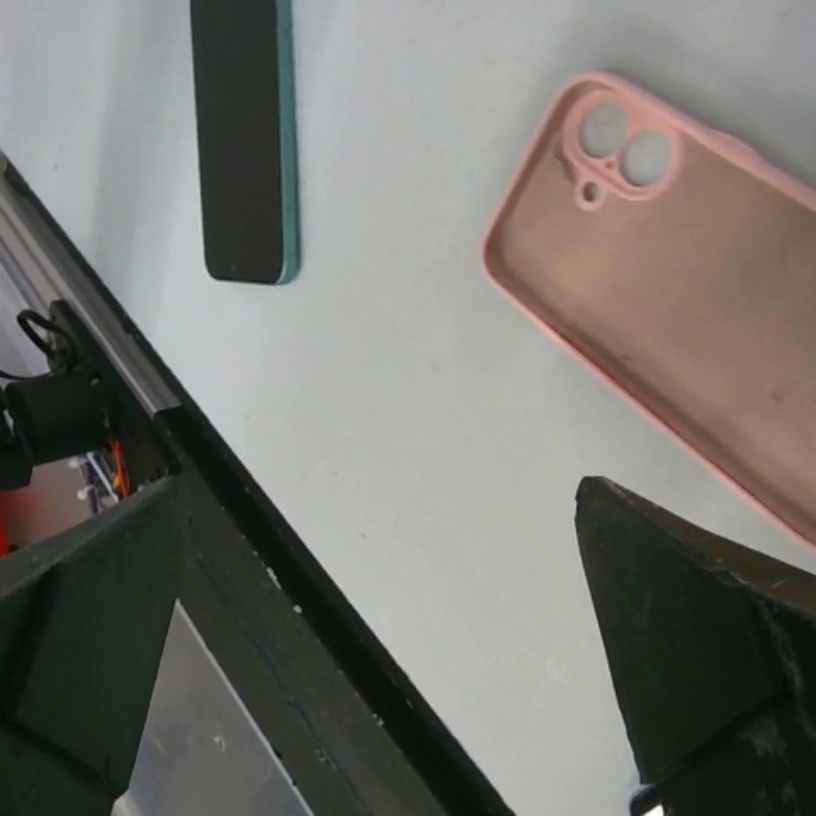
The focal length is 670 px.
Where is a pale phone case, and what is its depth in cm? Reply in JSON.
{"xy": [745, 306], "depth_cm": 19.4}
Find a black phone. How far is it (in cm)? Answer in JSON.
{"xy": [242, 51], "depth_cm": 31.5}
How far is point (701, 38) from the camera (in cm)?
18.9
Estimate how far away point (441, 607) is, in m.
0.307
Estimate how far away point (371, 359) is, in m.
0.308
